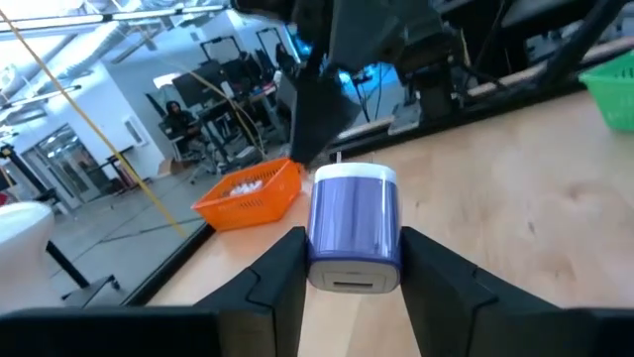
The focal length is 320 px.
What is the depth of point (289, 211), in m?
0.46
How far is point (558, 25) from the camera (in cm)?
66.1
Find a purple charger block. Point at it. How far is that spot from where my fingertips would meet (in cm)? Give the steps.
Where the fingertips would meet: pixel (349, 237), depth ≈ 11.0 cm
Purple charger block: pixel (355, 208), depth ≈ 9.4 cm
Forward = object depth - fingertip depth = 9.4 - 11.0 = -1.6 cm
Right of the fingertips ≈ 0.0 cm
Down from the fingertips ≈ -1.1 cm
Total distance = sqrt(forward^2 + right^2 + down^2) = sqrt((-1.6)^2 + 0.0^2 + (-1.1)^2) = 1.9 cm
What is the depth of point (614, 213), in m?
0.22
